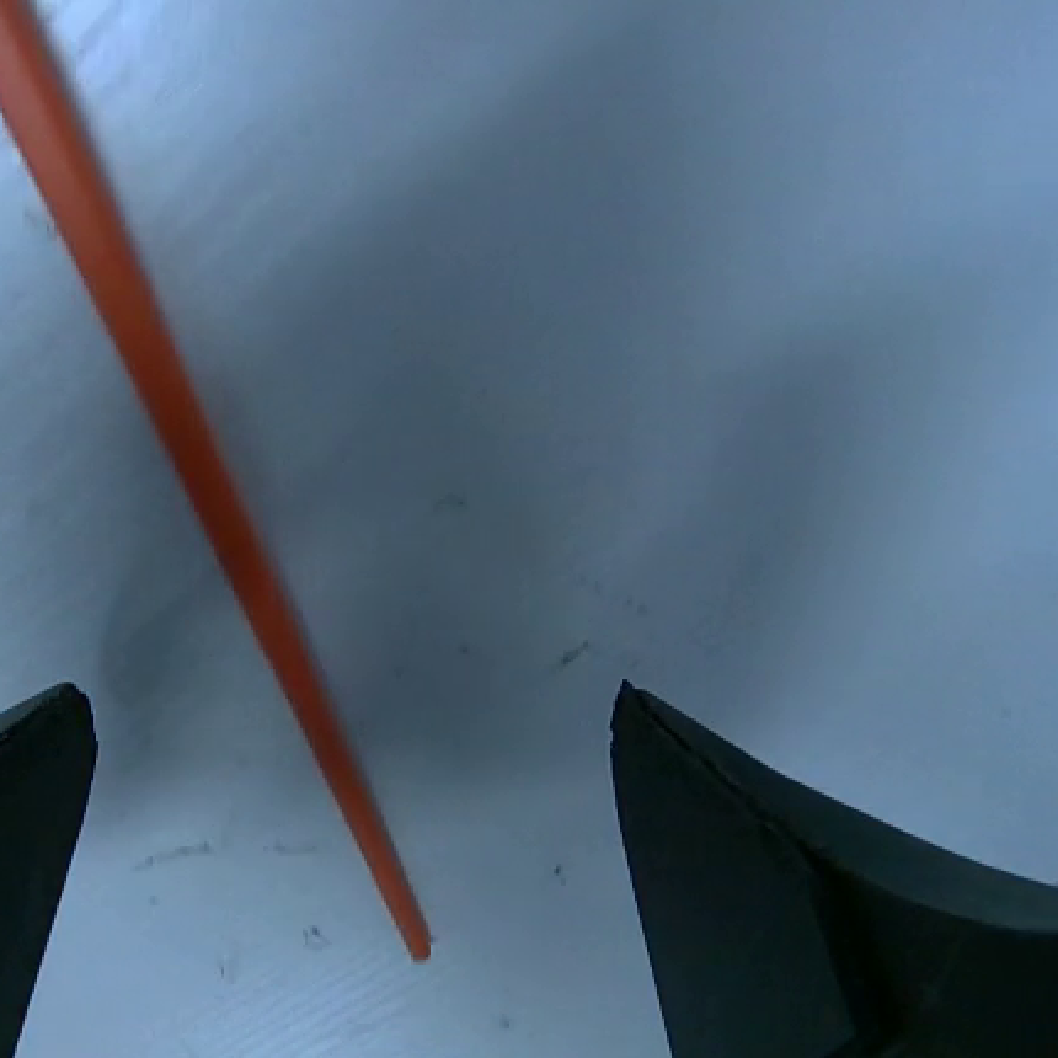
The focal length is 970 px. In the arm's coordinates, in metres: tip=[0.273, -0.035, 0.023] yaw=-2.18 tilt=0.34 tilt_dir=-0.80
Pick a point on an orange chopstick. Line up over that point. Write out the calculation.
Orange chopstick: at (6, 38)
Going straight down, the gripper lands at: (349, 665)
Gap right in the picture ~ -0.037 m
Gap up in the picture ~ 0.090 m
Picture right, in the arm's axes = (cos(yaw), sin(yaw)) = (cos(-2.18), sin(-2.18)) = (-0.572, -0.820)
Picture up, in the arm's axes = (-sin(yaw), cos(yaw)) = (0.820, -0.572)
Move = gap right * picture right + gap up * picture up = -0.037 * (-0.572, -0.820) + 0.090 * (0.820, -0.572) = (0.095, -0.021) m
Target = tip + move = (0.273, -0.035) + (0.095, -0.021) = (0.368, -0.056) m
Distance to move = sqrt(0.095**2 + (-0.021)**2) = 0.097 m
Already lined up (within 0.02 m)? 0.097 >= 0.02, so no
